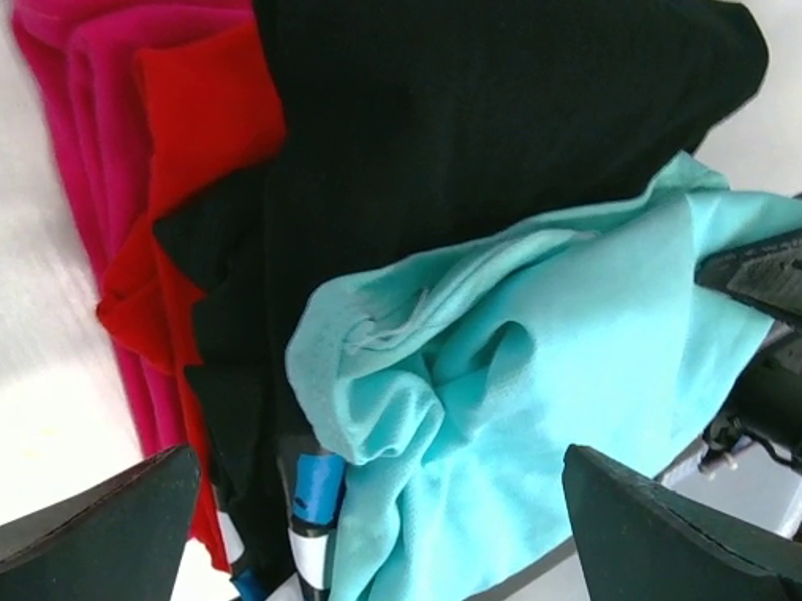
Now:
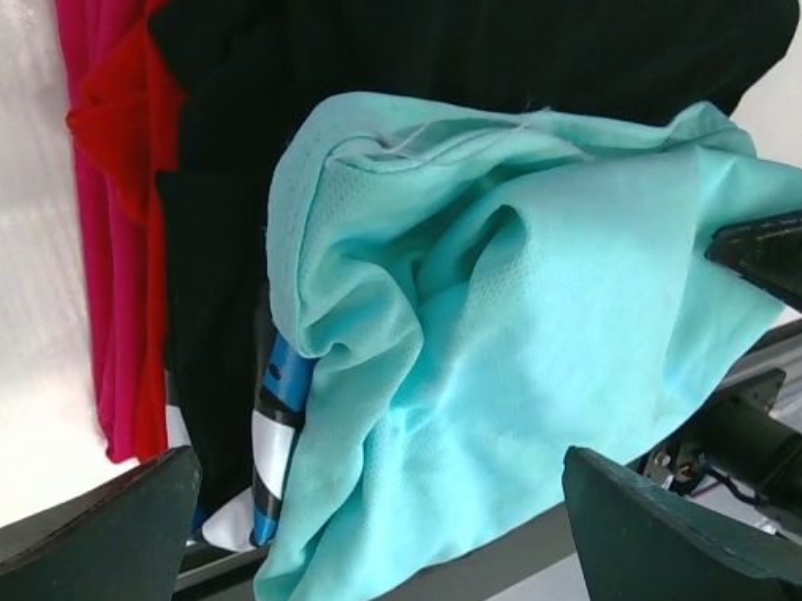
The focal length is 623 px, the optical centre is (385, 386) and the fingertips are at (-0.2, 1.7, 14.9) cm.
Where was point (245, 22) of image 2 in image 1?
[235, 241]
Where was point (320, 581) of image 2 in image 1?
out of view
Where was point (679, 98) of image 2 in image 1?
[651, 164]
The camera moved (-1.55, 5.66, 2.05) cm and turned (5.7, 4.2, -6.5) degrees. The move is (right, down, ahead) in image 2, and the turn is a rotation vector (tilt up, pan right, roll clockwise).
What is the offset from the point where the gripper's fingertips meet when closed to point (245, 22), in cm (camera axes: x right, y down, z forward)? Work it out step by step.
In image 1: (235, 241)
Lens distortion: small
Corrected for the turn = (235, 241) rotated by (-5.7, -4.2, 6.5) degrees = (203, 284)
Disparity in y = 284 - 22 = 262 px
Pixels from centre = 284 - 386 = -102 px
Depth = (focal length * move down - pixels from centre * move ahead) / disparity = (623 * 5.66 - (-102) * 2.05) / 262 = (3526.18 - (-209.1)) / 262 = 3735.28 / 262 = 14.3 cm
Right of the camera = (x - centre x) * depth / focal length = (245 - 385) * 14.3 / 623 = -3.2 cm
Down from the camera = (y - centre y) * depth / focal length = (22 - 386) * 14.3 / 623 = -8.4 cm
From the fingertips = (right, down, depth) - fingertips = (-3.2, -8.4, 14.3) - (-0.2, 1.7, 14.9) = (-3.0, -10.1, -0.6) cm
Between the fingers? no
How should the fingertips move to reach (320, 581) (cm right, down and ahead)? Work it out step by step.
In image 1: out of view, so can't triangulate
Depth by eye: about 20.3 cm
Right of the camera = (x - centre x) * depth / focal length = (320 - 385) * 20.3 / 623 = -2.1 cm
Down from the camera = (y - centre y) * depth / focal length = (581 - 386) * 20.3 / 623 = 6.4 cm
From the fingertips = (right, down, depth) - fingertips = (-2.1, 6.4, 20.3) - (-0.2, 1.7, 14.9) = (-1.9, 4.7, 5.4) cm
Between the fingers? no
